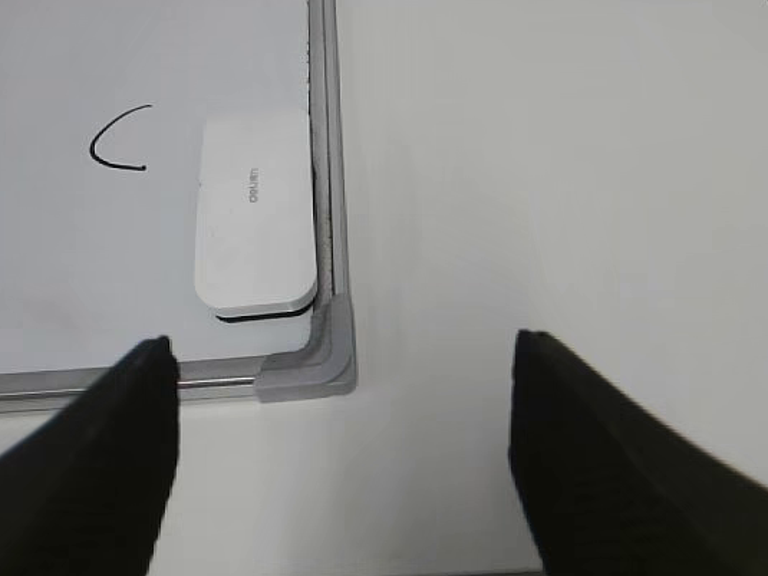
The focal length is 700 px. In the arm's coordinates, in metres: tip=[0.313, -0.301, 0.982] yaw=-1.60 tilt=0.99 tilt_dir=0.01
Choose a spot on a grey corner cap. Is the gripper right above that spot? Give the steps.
Grey corner cap: at (317, 365)
Where the gripper would land: (364, 562)
Error right in the picture ≈ -0.019 m
Error up in the picture ≈ 0.084 m
Picture right, in the arm's axes = (cos(yaw), sin(yaw)) = (cos(-1.60), sin(-1.60)) = (-0.029, -1.000)
Picture up, in the arm's axes = (-sin(yaw), cos(yaw)) = (1.000, -0.029)
Move = error right × picture right + error up × picture up = -0.019 × (-0.029, -1.000) + 0.084 × (1.000, -0.029) = (0.085, 0.017) m
Goal = tip + move = (0.313, -0.301) + (0.085, 0.017) = (0.398, -0.284) m
Distance to move = √(0.085² + 0.017²) = 0.087 m
Lined up (within 0.02 m)? 0.087 ≥ 0.02, so no
